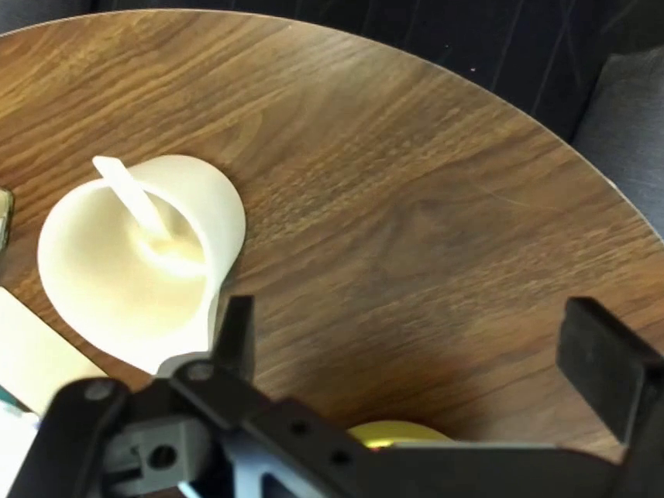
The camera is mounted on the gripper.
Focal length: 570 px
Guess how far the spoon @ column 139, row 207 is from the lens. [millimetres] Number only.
251
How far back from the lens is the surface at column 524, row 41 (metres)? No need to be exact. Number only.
1.29
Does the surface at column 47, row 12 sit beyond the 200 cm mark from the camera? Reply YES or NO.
NO
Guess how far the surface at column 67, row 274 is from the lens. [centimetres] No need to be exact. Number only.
26
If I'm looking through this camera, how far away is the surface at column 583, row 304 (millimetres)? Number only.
153
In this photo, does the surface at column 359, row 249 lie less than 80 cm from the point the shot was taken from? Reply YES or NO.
YES
